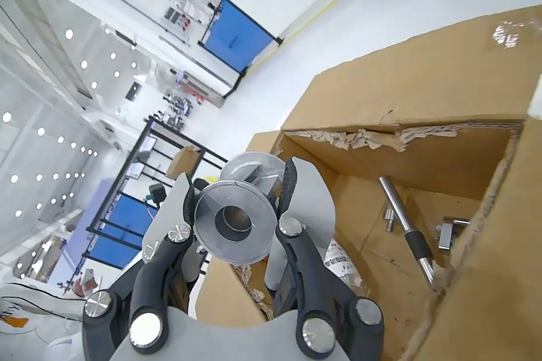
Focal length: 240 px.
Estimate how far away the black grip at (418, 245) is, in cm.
27.2
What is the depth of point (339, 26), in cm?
229.8
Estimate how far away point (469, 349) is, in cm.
11.5
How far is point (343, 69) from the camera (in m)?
0.335
